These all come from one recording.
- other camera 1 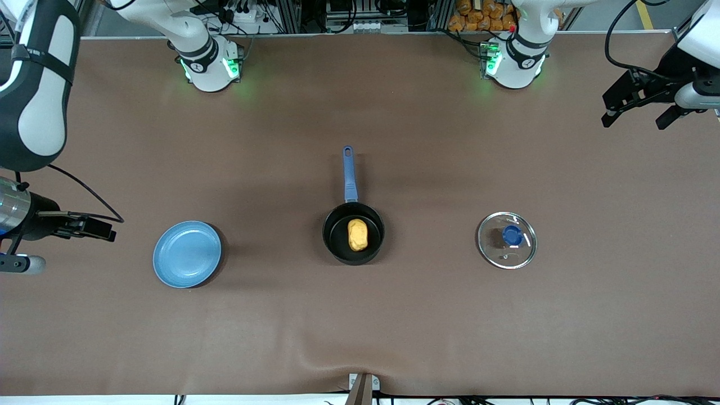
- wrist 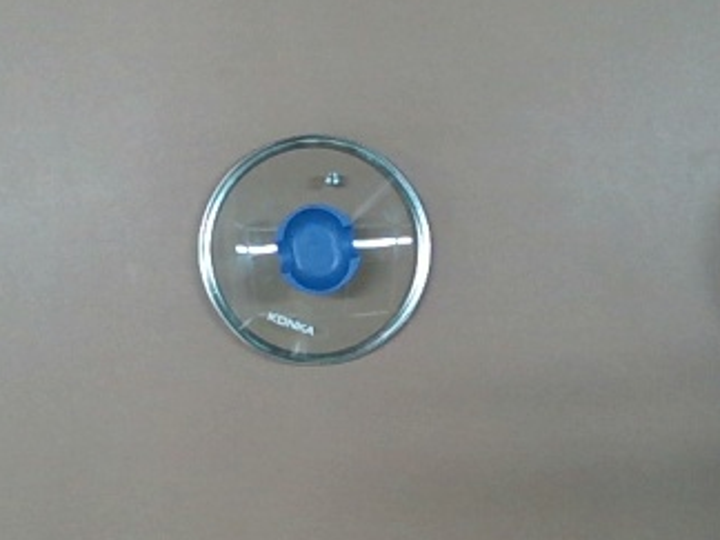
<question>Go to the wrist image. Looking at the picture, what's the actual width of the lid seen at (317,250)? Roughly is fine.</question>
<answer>174mm.</answer>
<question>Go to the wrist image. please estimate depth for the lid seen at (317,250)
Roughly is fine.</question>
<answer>602mm.</answer>
